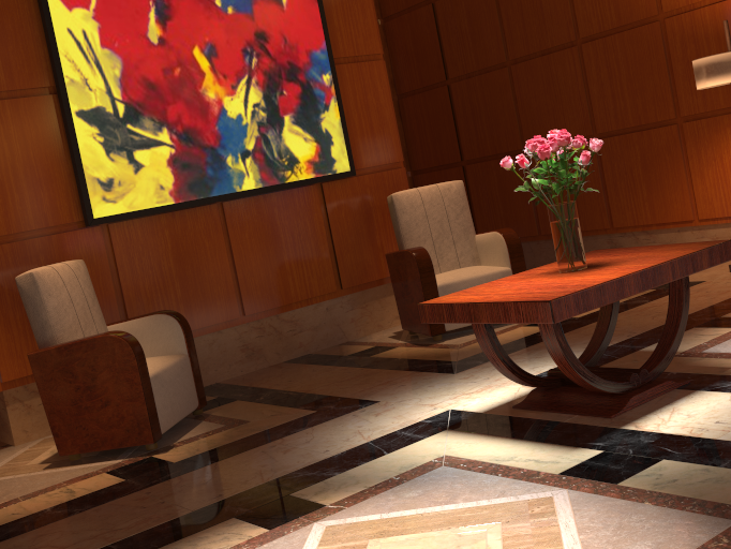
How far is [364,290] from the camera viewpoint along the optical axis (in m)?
6.79

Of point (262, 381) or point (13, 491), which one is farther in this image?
point (262, 381)

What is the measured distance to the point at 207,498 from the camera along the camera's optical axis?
3.64 metres

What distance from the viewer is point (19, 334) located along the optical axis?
5264mm

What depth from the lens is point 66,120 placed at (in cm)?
540

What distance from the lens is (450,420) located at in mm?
4097

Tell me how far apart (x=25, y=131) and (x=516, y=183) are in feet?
15.8

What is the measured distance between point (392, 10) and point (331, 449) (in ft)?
21.6

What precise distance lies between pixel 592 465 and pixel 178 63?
3806 millimetres

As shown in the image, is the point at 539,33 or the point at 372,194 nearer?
the point at 372,194

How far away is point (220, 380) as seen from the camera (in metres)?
6.06

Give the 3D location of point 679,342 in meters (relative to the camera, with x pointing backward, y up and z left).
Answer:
(-4.05, -0.28, -1.31)

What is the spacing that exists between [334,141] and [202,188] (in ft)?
3.62

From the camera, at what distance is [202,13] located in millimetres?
5967

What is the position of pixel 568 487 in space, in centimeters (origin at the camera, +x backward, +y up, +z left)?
(-305, -67, -64)

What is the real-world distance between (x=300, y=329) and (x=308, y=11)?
218 cm

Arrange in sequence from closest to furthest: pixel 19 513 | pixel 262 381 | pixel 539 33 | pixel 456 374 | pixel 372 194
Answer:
pixel 19 513 < pixel 456 374 < pixel 262 381 < pixel 372 194 < pixel 539 33

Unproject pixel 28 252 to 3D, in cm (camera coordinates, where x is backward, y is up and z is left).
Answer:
(-531, 12, 191)

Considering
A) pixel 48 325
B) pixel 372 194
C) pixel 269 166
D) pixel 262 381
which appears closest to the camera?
pixel 48 325

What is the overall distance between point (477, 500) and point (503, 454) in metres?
0.45

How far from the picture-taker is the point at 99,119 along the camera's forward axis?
5.53 metres

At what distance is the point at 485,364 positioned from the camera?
510 centimetres

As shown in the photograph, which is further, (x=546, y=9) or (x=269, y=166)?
(x=546, y=9)
